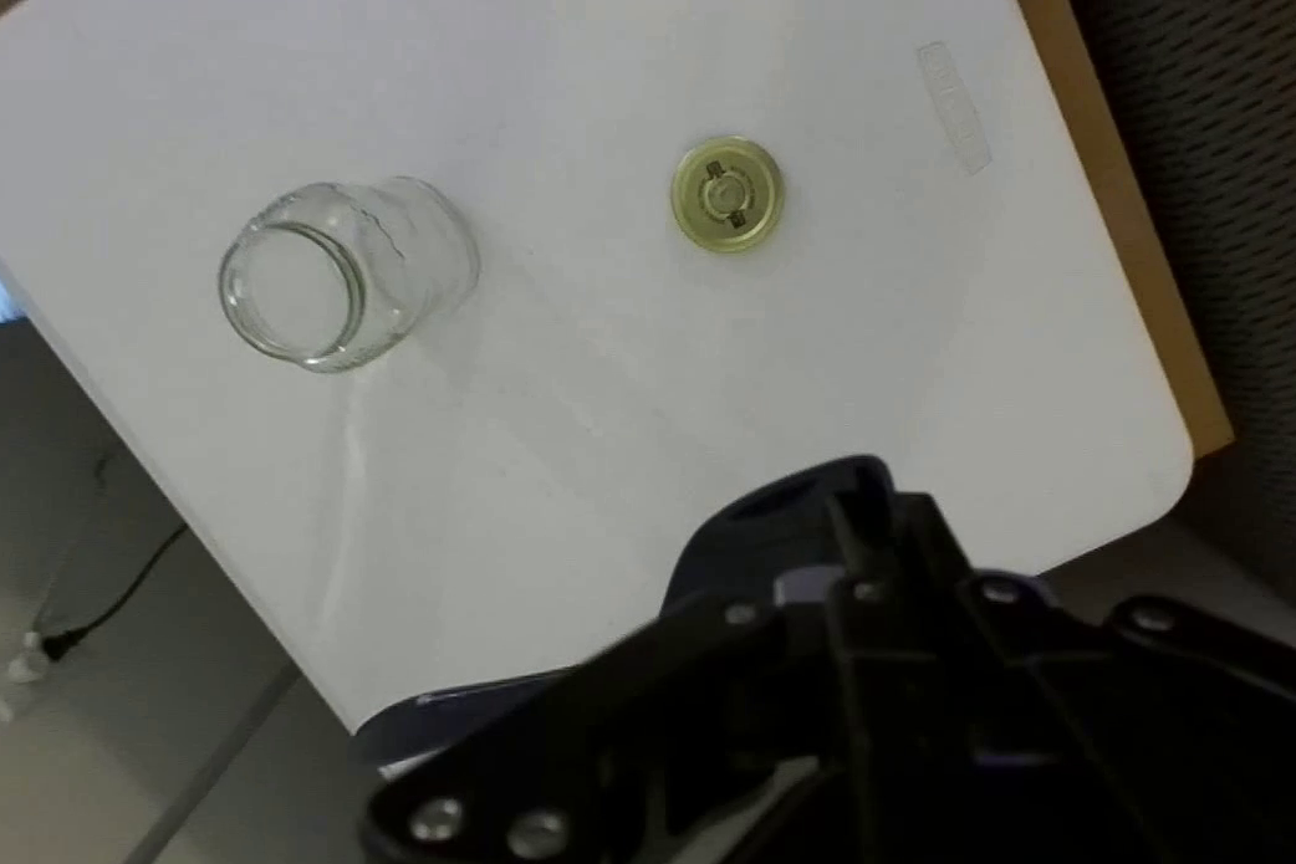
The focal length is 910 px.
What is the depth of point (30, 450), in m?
1.07
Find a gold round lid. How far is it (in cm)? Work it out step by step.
Position in the image: (728, 194)
Edges: (727, 137), (727, 251)
Apparent size = 251 − 137 = 114 px
Real size ≈ 6.6 cm
Distance = focal length × real size / apparent size = 910 × 6.6 / 114 = 52.7 cm
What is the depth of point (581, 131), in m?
0.54
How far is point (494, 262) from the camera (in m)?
0.56
